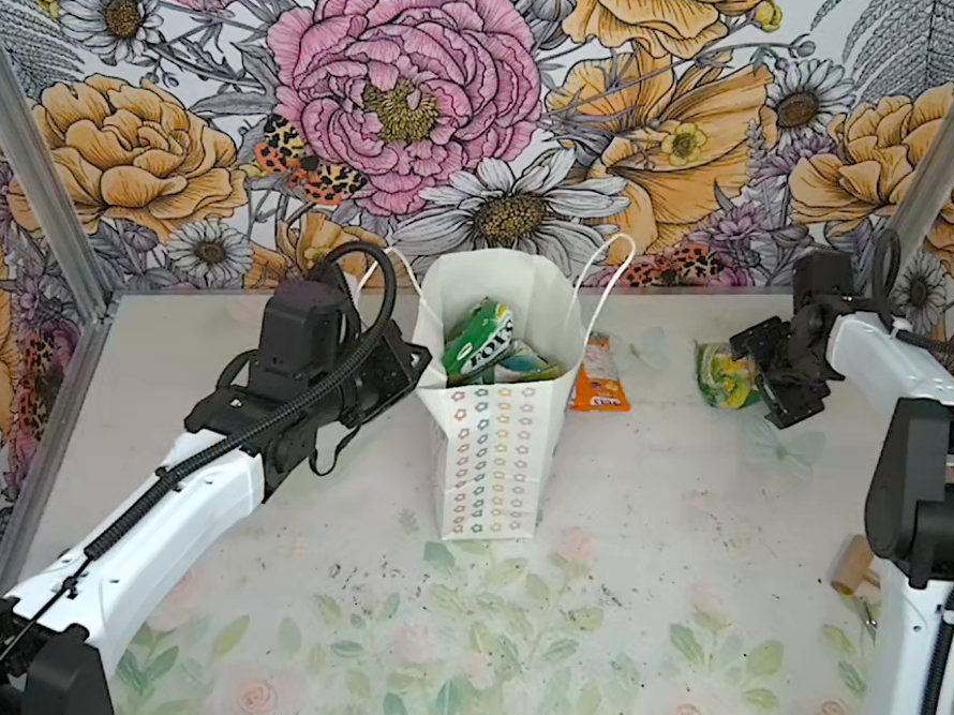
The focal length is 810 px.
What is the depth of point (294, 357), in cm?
63.2
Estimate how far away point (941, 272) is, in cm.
111.5
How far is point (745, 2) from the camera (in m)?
0.94
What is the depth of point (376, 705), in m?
0.85
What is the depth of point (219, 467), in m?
0.56
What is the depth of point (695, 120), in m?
1.05
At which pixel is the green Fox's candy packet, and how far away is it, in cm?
(521, 360), 89.4 cm
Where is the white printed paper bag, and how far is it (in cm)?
(494, 444), 85.3 cm
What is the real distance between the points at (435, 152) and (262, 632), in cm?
64.0
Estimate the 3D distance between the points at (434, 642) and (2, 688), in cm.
49.8
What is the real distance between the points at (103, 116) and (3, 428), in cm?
41.6
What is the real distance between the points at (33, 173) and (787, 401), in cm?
99.6
